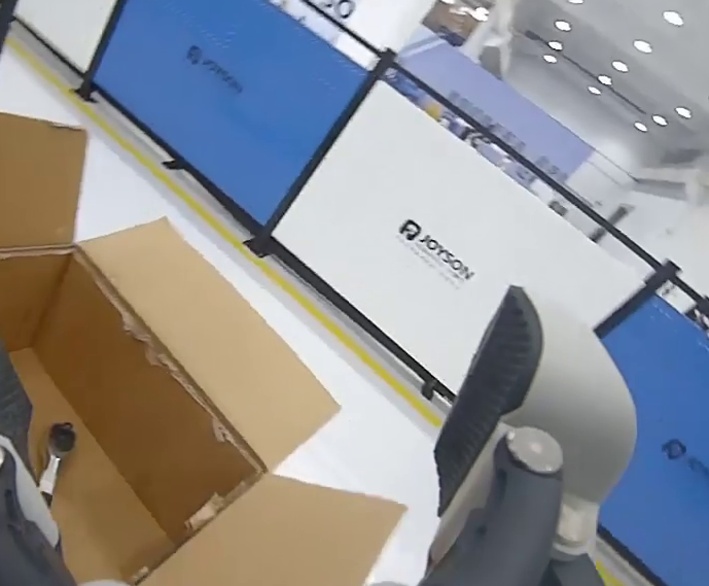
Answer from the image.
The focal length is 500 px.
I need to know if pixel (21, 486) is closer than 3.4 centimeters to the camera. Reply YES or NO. NO
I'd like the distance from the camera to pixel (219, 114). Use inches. Somewhere near 102.7 inches.
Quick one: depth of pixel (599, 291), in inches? Approximately 92.2 inches.
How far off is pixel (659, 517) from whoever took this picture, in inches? Maybe 100.0 inches.
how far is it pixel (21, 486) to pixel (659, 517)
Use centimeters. About 304.5 centimeters, straight-line.
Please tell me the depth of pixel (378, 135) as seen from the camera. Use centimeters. About 241.0 centimeters.
